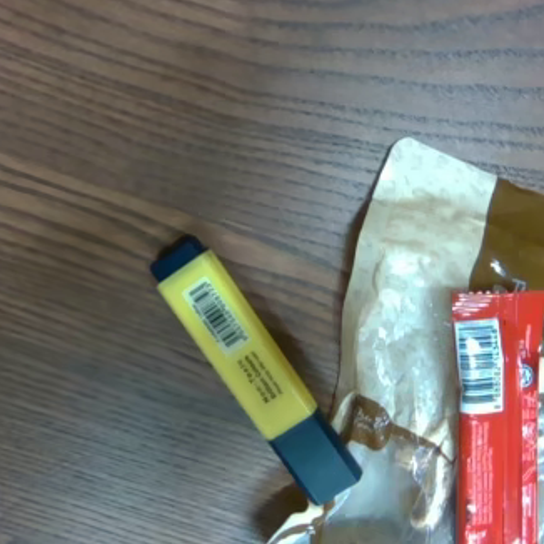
Input: If the snack pouch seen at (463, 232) were pushed a little toward the left edge of the frame, would it get farther from the centre?
Output: No
Input: For someone behind the camera facing the same way, is the snack pouch on their right-hand side?
Output: Yes
